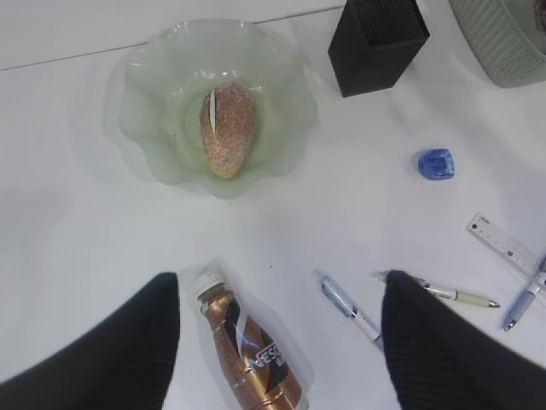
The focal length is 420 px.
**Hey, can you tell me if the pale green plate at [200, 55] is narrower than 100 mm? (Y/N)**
N

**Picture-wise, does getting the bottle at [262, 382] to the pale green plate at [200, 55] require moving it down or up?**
up

